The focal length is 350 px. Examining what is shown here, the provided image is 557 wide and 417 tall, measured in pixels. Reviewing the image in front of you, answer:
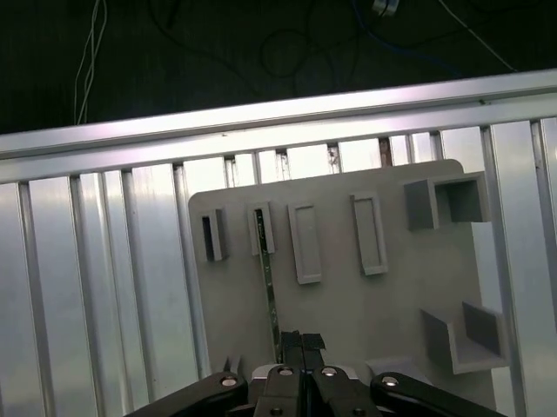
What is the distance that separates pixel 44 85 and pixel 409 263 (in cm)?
128.2

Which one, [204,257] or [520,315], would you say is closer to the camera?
[204,257]

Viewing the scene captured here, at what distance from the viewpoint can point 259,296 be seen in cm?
25.6

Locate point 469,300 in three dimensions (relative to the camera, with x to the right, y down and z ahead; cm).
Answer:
(14.4, 6.5, 25.6)

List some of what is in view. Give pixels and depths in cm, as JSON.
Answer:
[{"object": "small raised pocket", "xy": [269, 234], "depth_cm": 23.3}, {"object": "ribbed aluminium table", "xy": [105, 287], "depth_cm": 26.2}, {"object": "grey holder plate", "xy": [348, 330], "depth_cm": 25.5}]

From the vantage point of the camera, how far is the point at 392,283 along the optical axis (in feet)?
0.838

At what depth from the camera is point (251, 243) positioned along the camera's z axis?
25.5 cm

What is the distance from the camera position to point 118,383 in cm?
26.1

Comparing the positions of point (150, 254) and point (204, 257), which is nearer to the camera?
point (204, 257)

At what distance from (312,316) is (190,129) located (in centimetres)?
16.9

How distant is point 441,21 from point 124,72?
40.82 inches

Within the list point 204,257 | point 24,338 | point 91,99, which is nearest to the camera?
point 204,257

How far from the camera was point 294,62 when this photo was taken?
1101 mm

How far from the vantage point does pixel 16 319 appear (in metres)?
0.261

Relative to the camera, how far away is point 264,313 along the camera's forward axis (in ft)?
0.839

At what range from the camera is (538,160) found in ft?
0.886

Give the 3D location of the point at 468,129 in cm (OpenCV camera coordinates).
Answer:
(14.9, -6.5, 26.6)

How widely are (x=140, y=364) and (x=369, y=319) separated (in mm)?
177
